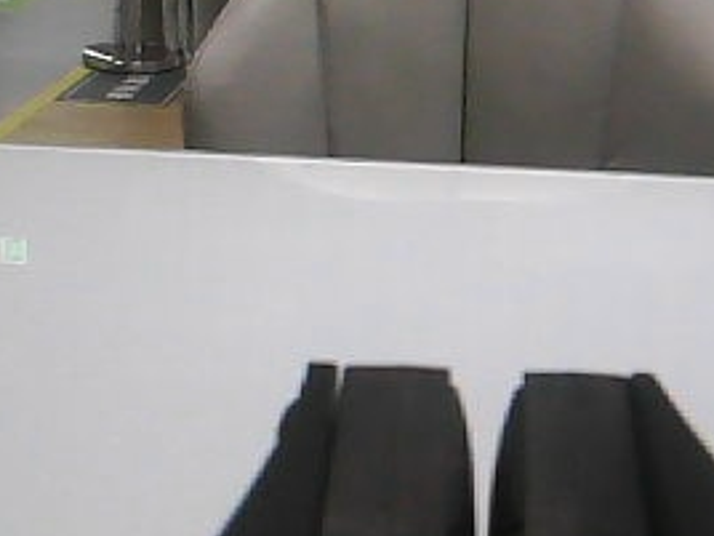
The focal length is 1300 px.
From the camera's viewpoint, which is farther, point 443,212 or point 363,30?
point 363,30

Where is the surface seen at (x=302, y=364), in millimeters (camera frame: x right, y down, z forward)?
(-24, 43, 603)

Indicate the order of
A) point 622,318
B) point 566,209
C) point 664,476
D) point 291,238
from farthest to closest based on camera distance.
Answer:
1. point 566,209
2. point 291,238
3. point 622,318
4. point 664,476

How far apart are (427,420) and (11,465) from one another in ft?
1.46

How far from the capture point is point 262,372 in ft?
1.95

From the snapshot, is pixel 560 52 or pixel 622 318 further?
pixel 560 52

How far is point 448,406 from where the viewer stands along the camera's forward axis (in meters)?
0.11

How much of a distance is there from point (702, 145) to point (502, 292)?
1.445 ft

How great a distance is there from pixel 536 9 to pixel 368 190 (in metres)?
0.38

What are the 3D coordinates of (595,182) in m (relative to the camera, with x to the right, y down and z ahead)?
(0.157, -0.056, 0.852)

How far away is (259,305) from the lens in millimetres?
661

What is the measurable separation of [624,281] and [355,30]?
48.6 centimetres

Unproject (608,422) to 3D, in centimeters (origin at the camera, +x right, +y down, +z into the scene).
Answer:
(2.0, 1.3, 10.6)

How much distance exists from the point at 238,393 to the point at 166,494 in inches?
3.18

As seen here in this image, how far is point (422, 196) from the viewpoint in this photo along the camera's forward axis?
2.676 ft

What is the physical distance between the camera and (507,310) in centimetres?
66.2

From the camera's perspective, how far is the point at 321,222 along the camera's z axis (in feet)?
2.53

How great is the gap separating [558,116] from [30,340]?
2.029 ft

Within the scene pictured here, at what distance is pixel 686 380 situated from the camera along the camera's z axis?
59.4 cm

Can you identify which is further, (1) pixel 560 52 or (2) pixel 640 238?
(1) pixel 560 52

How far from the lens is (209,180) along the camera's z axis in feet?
2.74

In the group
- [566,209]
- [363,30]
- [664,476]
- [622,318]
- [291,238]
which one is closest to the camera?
[664,476]

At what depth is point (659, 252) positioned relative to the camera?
739 mm
